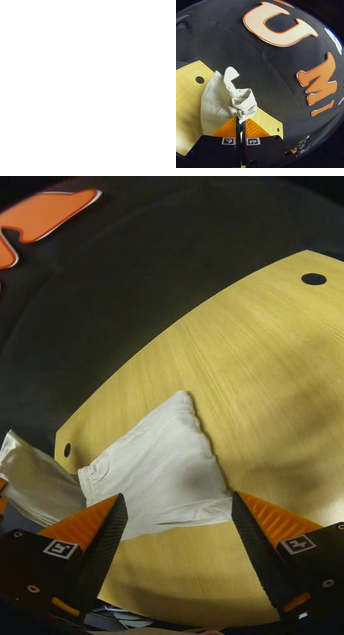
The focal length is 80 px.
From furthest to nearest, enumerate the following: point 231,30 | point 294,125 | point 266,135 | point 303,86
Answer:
point 294,125
point 303,86
point 231,30
point 266,135

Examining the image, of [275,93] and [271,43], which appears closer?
[271,43]

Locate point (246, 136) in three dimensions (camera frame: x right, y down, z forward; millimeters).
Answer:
(-12, 75, 71)

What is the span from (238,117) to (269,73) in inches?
12.25

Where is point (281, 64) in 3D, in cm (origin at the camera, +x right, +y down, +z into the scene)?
(10.8, -10.6, 35.0)

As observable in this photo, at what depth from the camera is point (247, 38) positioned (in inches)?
11.36

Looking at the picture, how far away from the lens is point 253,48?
1.038ft

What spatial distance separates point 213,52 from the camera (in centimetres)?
34.1

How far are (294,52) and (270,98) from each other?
13.60 inches

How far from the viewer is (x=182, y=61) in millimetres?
351

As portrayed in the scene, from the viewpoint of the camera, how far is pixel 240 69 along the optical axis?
1.289 feet

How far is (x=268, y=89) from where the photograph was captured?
0.444 meters

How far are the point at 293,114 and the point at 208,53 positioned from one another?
781mm

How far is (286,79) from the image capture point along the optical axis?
1.284ft

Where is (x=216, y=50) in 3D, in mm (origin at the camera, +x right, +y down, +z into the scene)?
(-228, -224, 330)

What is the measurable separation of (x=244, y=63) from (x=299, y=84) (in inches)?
13.04

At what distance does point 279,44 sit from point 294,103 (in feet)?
1.407

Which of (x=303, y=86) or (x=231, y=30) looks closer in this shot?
(x=231, y=30)

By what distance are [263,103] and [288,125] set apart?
0.420 meters

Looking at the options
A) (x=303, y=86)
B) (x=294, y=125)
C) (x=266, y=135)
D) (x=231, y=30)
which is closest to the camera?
(x=266, y=135)

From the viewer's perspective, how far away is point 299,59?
12.58 inches

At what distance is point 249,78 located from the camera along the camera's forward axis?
421mm

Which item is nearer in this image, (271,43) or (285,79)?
(271,43)
